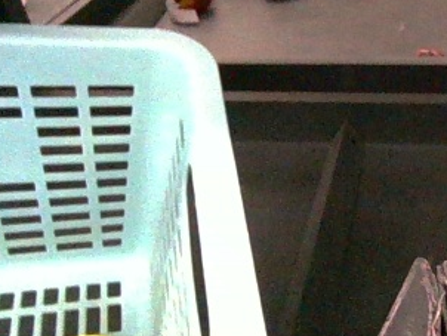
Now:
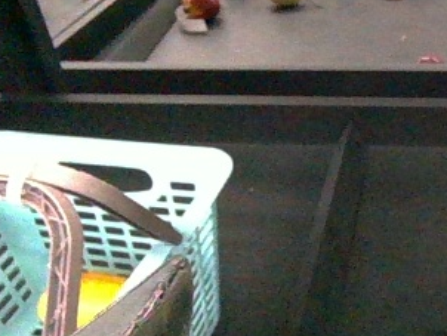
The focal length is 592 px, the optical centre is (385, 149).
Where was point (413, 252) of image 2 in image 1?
[411, 259]
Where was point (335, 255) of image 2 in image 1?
[328, 263]
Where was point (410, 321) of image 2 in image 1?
hidden
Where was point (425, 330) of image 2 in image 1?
out of view
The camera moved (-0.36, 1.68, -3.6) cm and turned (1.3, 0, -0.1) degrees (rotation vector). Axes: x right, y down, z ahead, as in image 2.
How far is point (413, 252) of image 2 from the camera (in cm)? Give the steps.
Match in image 1: (411, 259)
Lens distortion: small
With the camera's turn undone = (411, 259) rotated by (-1.3, 0, 0.1) degrees = (411, 273)
Parallax in y = 273 - 252 = 21 px
Pixels from centre = 273 - 149 = 124 px
Depth = (focal length * move down - pixels from centre * move ahead) / parallax = (592 * 1.68 - 124 * (-3.6)) / 21 = (994.56 - (-446.4)) / 21 = 1440.96 / 21 = 68.6 cm
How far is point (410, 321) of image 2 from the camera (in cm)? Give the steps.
Match in image 1: hidden, so can't triangulate
Depth by eye ≈ 59.4 cm
